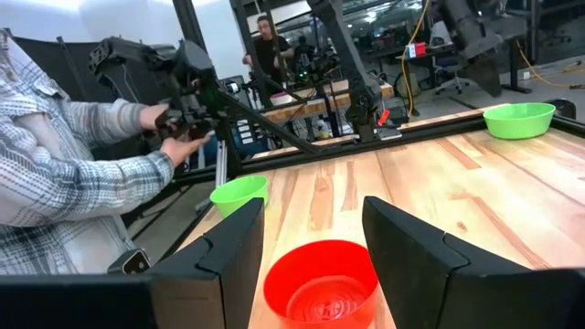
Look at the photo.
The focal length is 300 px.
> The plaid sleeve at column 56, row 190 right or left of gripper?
left
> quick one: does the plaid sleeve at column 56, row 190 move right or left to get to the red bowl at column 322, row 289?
right
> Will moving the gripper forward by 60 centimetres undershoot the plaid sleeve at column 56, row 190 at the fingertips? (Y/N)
N
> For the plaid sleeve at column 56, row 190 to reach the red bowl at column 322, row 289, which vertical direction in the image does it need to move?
down
